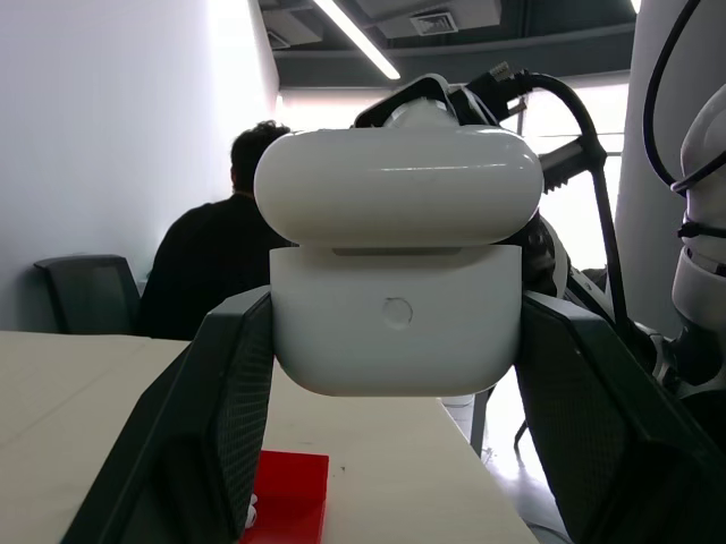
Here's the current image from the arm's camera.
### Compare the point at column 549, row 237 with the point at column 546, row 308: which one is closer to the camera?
The point at column 546, row 308.

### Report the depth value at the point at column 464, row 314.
Approximately 0.087 metres.

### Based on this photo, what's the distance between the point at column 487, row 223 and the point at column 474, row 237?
Approximately 0.003 metres.

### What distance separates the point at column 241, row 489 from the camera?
Approximately 0.070 metres.

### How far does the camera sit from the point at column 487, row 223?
Approximately 0.078 metres.

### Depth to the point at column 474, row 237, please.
Approximately 0.080 metres.

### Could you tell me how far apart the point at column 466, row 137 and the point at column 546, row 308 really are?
Approximately 0.036 metres.

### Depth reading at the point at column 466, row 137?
Approximately 0.077 metres.

